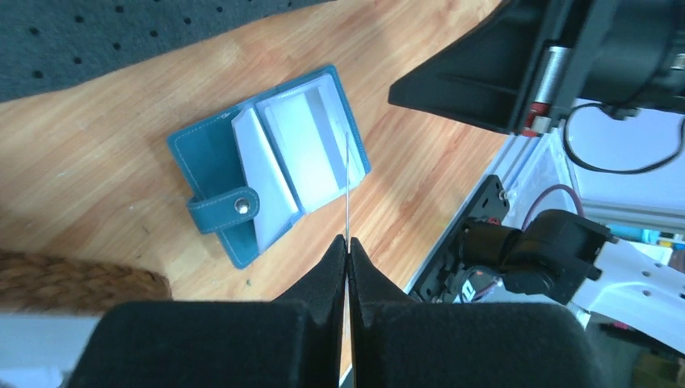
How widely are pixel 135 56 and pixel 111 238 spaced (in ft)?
0.374

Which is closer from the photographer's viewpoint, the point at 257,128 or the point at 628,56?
the point at 628,56

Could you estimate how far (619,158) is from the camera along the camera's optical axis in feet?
1.863

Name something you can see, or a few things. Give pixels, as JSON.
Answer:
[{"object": "thin credit card", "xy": [347, 182]}]

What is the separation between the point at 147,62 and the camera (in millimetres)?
220

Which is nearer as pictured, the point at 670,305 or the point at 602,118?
the point at 670,305

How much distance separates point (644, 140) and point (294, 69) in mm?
549

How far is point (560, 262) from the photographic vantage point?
0.325 meters

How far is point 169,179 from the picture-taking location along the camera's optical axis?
237 mm

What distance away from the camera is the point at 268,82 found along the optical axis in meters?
0.272

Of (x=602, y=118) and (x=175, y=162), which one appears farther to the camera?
(x=602, y=118)

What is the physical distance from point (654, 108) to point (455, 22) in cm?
26.0

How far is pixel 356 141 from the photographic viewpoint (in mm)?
313

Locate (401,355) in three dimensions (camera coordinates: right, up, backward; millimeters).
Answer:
(5, -14, -31)

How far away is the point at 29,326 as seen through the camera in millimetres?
180

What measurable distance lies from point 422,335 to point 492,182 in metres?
0.478

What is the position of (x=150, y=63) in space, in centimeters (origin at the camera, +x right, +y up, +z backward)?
(-12.7, 8.6, -22.1)

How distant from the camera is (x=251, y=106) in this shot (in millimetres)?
253
